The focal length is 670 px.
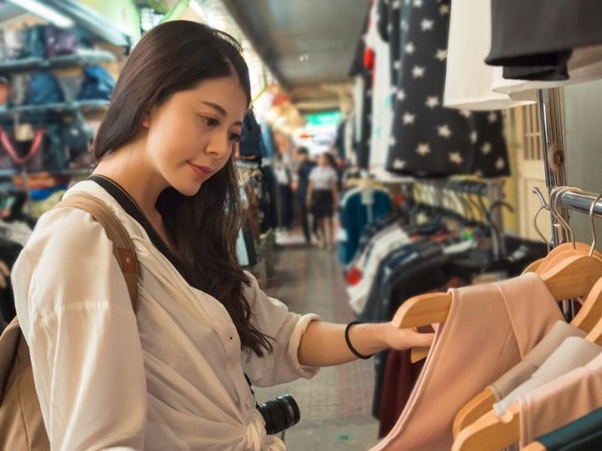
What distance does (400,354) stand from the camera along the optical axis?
191cm

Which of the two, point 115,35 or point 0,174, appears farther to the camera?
point 0,174

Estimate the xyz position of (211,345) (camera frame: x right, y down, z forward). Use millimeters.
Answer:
(-129, 173, 985)

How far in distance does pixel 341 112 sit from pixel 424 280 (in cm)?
76

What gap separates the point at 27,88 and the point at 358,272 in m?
3.60

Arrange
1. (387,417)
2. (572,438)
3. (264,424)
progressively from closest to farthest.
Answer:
(572,438) → (264,424) → (387,417)

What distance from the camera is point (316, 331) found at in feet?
3.89

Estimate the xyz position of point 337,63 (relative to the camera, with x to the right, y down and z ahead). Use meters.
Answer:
(0.11, -0.50, 2.08)

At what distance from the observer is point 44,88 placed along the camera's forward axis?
5191 millimetres

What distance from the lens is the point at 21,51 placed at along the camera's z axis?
17.5 feet

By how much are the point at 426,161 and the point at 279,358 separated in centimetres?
85

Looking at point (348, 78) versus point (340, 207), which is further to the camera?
point (340, 207)

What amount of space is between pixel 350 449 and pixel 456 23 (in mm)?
852

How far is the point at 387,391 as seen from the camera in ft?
6.21

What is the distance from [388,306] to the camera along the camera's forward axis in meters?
2.25

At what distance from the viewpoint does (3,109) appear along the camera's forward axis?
207 inches

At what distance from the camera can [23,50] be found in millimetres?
5322

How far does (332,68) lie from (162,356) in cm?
132

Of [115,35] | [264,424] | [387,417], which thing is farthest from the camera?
[115,35]

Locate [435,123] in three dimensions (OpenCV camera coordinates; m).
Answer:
(0.37, -0.28, 1.82)

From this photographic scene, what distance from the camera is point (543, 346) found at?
2.65ft

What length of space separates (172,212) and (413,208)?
3.00m
